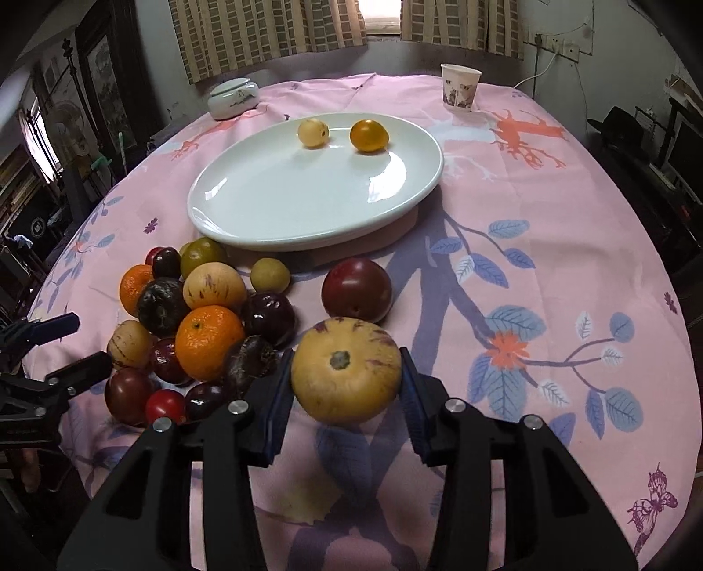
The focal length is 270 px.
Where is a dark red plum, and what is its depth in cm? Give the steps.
Pixel: (356, 289)
Endpoints: (323, 283), (393, 294)
Span in the image = sqrt((393 - 323)**2 + (294 - 283)**2) = 71 px
True span ~ 3.9 cm
Depth = focal length * true span / span in the image = 270 * 3.9 / 71 = 14.8 cm
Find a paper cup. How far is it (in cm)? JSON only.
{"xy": [459, 87], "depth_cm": 33.3}
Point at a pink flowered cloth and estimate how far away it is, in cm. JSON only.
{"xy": [548, 245], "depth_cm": 17.6}
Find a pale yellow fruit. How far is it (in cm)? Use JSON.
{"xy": [313, 132], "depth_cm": 28.4}
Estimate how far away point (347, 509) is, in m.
0.099
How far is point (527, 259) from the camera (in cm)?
17.4
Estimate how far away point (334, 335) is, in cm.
10.5
